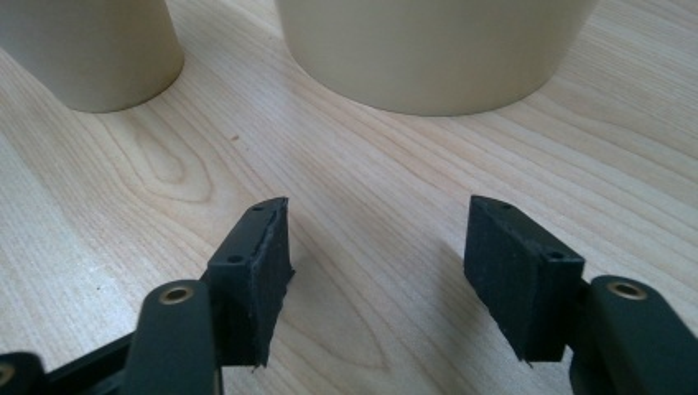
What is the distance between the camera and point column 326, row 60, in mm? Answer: 138
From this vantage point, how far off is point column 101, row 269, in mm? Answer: 108
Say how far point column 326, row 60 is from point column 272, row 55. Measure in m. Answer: 0.035
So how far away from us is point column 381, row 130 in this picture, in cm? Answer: 13.6
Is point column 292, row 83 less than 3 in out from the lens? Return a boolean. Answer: False
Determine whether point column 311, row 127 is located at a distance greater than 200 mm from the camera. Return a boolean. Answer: False
